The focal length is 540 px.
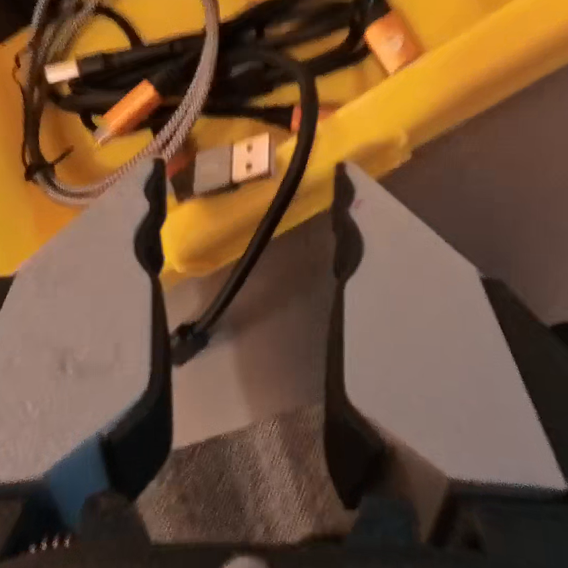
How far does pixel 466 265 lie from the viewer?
9.8cm

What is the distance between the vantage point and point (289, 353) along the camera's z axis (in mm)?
205

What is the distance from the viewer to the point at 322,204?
17.3 cm

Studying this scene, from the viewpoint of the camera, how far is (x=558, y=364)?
0.08m

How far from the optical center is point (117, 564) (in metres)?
0.06

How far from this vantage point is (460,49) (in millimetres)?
143
